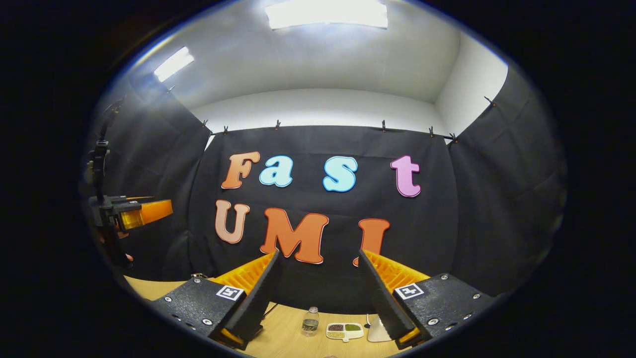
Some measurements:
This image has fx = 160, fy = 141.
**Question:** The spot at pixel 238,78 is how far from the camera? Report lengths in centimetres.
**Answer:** Around 194.8 centimetres.

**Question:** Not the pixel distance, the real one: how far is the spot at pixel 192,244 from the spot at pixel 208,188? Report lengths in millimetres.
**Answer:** The distance is about 441 millimetres.

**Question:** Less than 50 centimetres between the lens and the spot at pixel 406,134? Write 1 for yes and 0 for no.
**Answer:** 0

